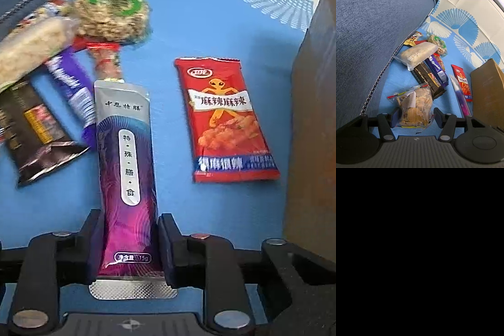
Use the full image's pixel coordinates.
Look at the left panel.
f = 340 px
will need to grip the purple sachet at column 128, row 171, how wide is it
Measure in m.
The purple sachet at column 128, row 171: about 0.025 m.
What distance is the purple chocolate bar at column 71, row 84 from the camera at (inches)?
It's about 10.6 in away.
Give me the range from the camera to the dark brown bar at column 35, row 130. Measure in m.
Maybe 0.241 m.
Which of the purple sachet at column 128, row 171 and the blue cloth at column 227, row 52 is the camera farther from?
It would be the blue cloth.
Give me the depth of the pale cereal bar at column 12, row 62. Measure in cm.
About 26.4 cm from the camera.
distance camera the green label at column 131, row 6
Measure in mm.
It's 346 mm away.
